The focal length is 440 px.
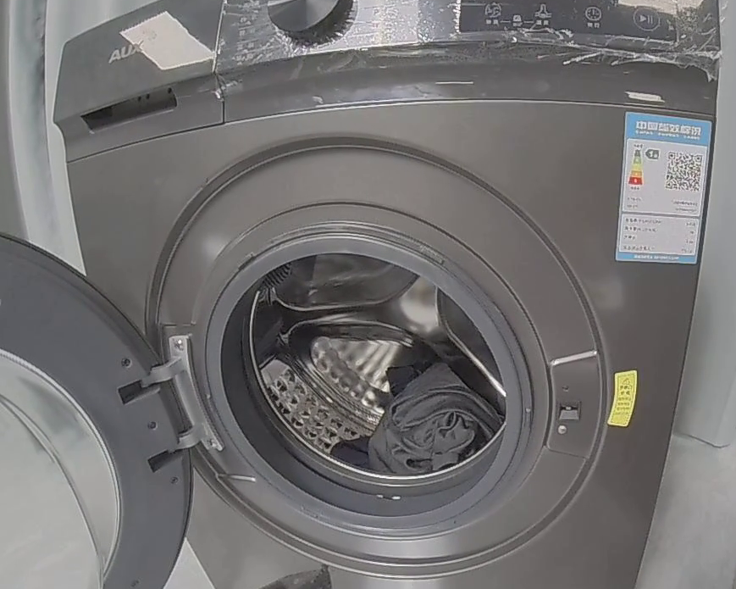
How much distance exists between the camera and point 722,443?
80.3cm

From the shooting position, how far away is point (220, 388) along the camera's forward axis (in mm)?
455

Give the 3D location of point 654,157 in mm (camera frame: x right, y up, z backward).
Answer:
(194, 106, -263)

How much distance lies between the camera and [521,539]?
0.399 metres

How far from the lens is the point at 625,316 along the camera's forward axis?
30.2 cm

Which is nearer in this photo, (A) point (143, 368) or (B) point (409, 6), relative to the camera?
(B) point (409, 6)

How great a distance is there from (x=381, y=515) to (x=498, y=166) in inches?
14.73

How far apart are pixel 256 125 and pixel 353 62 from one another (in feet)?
0.304

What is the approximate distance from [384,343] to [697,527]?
0.716 metres

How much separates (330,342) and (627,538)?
21.70 inches

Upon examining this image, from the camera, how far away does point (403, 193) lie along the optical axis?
0.343 meters

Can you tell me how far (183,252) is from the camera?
0.426m

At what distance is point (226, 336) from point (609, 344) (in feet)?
1.163

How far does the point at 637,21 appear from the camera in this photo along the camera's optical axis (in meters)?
0.238

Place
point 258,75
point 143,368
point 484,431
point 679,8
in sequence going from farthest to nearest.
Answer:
point 484,431 > point 143,368 > point 258,75 > point 679,8

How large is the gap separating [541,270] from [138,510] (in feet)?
1.488

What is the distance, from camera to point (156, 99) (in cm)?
38.0

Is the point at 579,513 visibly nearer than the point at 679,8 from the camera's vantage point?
No

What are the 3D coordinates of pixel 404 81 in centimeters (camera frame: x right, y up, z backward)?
(1.9, 15.2, -30.7)

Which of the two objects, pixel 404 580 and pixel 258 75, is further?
pixel 404 580

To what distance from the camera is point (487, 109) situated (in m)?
0.295

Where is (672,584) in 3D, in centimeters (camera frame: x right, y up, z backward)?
(48.7, -50.3, -52.4)

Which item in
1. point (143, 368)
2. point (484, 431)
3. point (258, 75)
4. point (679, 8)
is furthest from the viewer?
point (484, 431)
